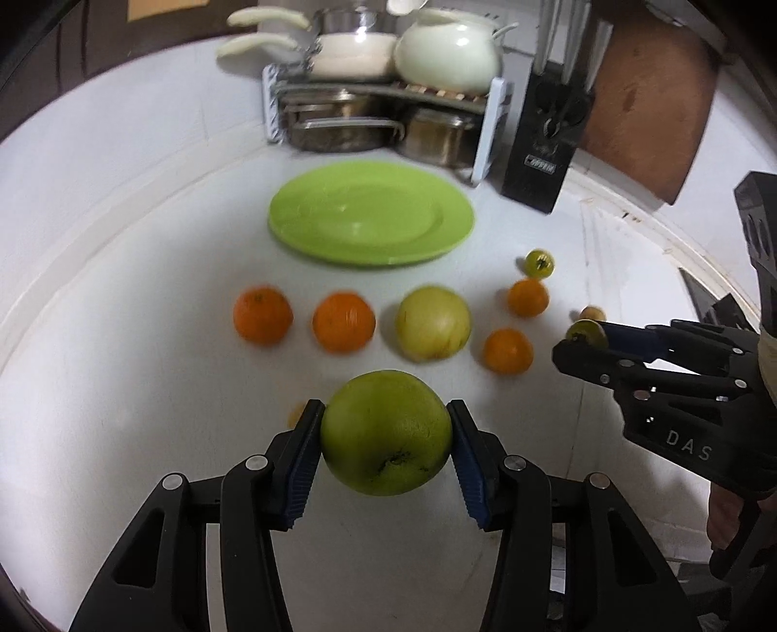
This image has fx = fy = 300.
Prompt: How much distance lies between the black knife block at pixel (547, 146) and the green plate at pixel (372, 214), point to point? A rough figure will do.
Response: About 261 millimeters

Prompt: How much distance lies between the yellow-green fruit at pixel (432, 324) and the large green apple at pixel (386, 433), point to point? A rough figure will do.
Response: About 92 millimeters

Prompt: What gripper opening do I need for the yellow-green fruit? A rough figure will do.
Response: About 49 millimeters

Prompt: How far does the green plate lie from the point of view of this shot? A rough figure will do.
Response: About 307 millimeters

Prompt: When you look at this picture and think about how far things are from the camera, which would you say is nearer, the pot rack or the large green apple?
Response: The large green apple

